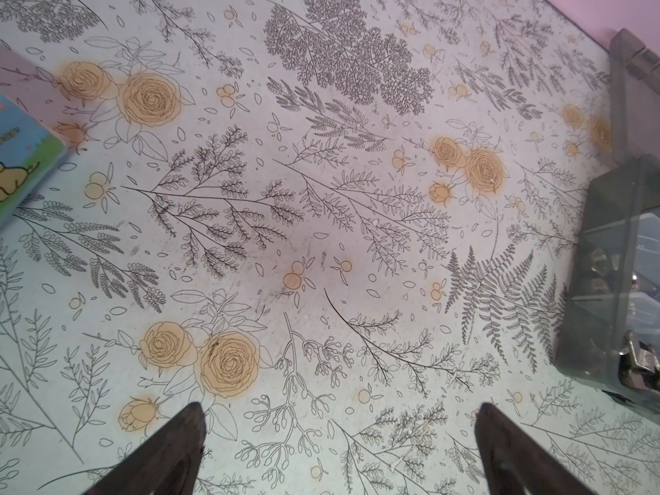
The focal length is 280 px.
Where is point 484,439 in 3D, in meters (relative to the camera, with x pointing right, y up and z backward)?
(0.052, -0.061, -0.089)

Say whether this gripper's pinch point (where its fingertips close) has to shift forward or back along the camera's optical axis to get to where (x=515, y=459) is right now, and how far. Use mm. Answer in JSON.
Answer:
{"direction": "back", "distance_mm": 20}

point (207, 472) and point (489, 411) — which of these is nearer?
point (489, 411)

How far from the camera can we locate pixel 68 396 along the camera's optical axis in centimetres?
16.7

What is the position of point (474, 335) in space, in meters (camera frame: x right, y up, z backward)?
(0.121, -0.070, -0.224)

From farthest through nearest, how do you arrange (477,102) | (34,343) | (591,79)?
(591,79), (477,102), (34,343)

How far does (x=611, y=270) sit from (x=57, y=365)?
400 mm

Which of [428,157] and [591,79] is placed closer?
[428,157]

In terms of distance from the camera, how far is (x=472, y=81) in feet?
0.91

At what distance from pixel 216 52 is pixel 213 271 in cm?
16.2

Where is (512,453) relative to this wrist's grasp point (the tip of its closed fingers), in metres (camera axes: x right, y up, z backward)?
(0.048, 0.001, 0.018)

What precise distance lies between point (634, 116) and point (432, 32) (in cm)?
26.6

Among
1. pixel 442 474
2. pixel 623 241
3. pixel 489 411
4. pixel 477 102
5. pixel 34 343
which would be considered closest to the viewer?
pixel 489 411

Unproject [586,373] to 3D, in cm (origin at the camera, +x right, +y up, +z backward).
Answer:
(20.0, -9.1, -20.3)

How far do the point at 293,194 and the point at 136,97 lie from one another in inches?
4.95

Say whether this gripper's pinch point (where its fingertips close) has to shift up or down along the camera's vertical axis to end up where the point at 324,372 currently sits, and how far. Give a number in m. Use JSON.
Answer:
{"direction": "down", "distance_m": 0.029}

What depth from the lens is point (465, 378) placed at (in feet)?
0.71

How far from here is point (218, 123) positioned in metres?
0.22

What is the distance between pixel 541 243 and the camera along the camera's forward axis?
25.7 cm

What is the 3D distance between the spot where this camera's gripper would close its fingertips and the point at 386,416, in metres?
0.13

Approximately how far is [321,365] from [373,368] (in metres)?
0.04

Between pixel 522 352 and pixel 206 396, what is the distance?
9.91 inches

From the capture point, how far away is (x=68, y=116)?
0.20 m

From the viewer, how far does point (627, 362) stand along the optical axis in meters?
0.24

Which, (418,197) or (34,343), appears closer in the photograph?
(34,343)

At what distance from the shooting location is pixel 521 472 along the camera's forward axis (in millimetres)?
69

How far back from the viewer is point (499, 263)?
0.797 feet
